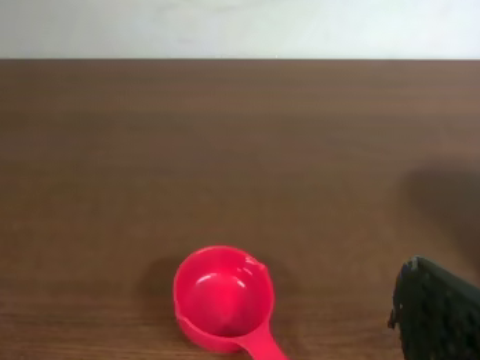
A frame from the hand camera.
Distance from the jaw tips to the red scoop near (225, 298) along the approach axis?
12.9 cm more.
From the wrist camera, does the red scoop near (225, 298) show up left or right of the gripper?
Right, no doubt.
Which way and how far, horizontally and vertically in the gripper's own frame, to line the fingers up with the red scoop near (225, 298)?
Move the gripper 2.0 cm right and 14.9 cm down.
